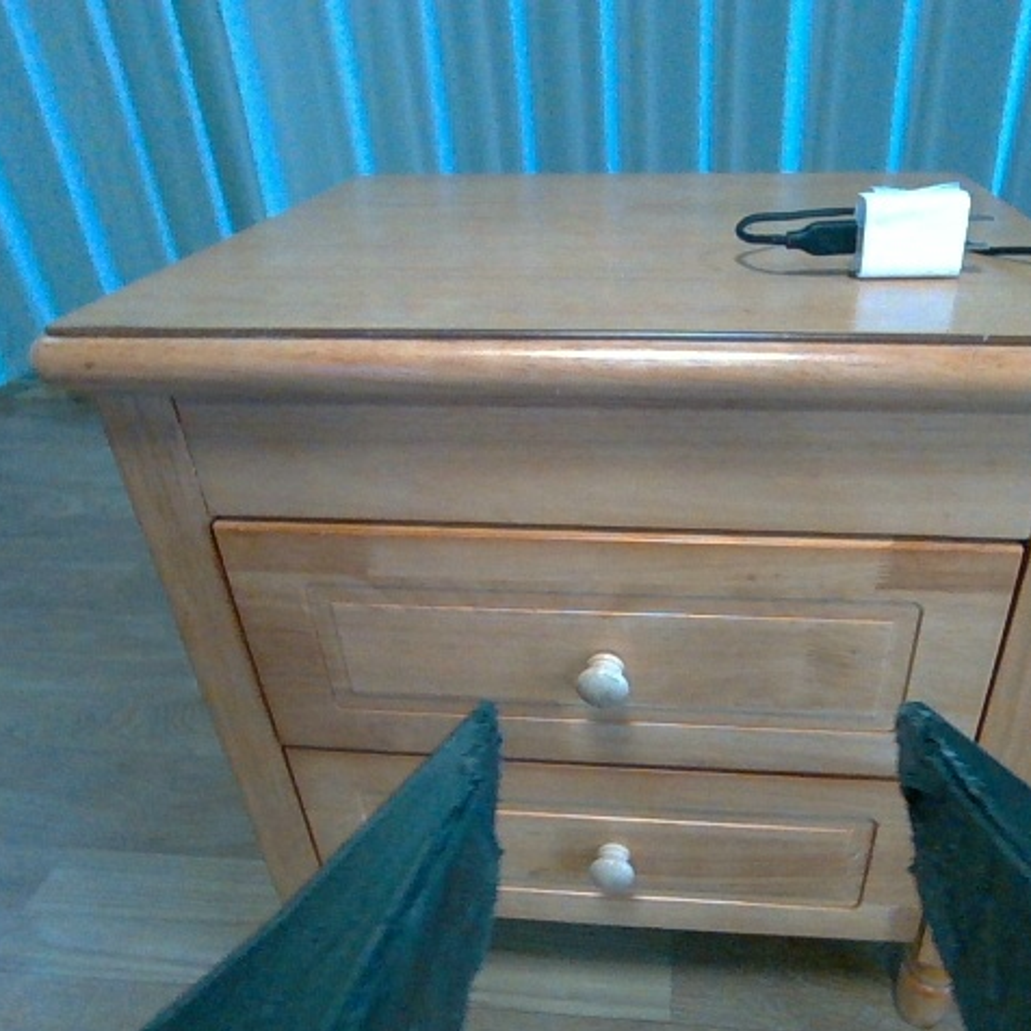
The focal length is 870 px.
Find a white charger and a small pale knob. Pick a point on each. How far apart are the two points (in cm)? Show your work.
White charger: at (912, 230), depth ≈ 38.9 cm
Small pale knob: at (605, 681), depth ≈ 41.5 cm
Difference across the image ≈ 25.1 cm
Depth difference = 41.5 - 38.9 = 2.6 cm
Distance = sqrt(difference across the image^2 + depth difference^2) = sqrt(25.1^2 + 2.6^2) = 25.2 cm
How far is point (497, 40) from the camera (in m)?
1.32
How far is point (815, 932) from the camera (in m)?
0.54
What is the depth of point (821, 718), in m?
0.44
